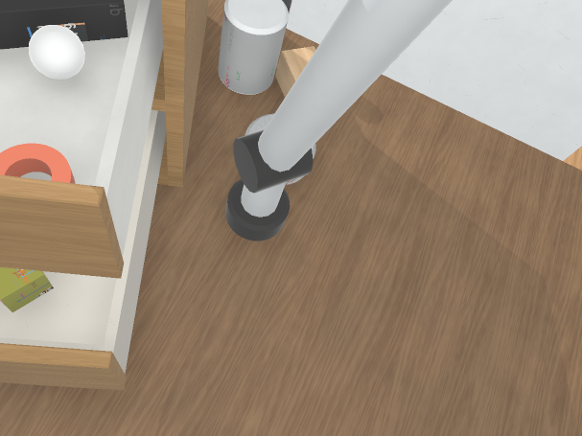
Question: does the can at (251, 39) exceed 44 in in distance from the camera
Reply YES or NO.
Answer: NO

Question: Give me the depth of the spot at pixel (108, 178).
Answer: 11.5 in

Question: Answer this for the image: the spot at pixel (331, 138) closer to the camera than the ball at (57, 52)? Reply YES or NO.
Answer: NO

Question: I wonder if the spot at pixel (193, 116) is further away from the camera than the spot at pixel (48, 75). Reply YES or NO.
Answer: YES

